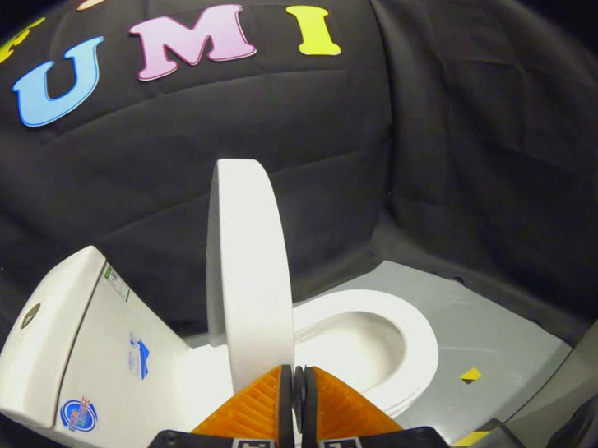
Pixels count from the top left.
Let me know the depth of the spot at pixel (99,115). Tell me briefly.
Estimated at 52 cm.
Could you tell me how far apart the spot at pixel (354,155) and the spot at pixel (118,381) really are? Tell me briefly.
Estimated: 103 cm.
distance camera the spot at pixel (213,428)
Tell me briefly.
Close to 7 cm.
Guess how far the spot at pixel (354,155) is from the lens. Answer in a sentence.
The camera is 100 cm from the spot at pixel (354,155).
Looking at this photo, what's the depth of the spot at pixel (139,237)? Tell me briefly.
Around 71 cm.
